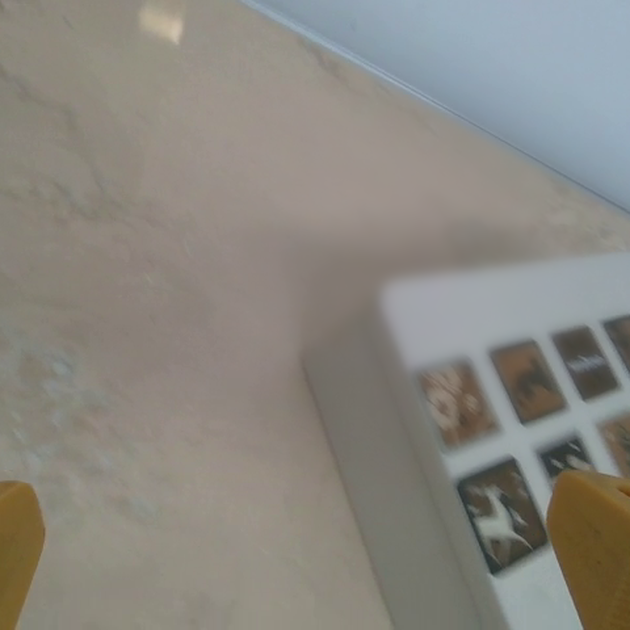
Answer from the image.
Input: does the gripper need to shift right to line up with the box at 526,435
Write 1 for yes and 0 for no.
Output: 1
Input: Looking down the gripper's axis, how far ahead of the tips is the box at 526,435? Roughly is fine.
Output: ~120 millimetres
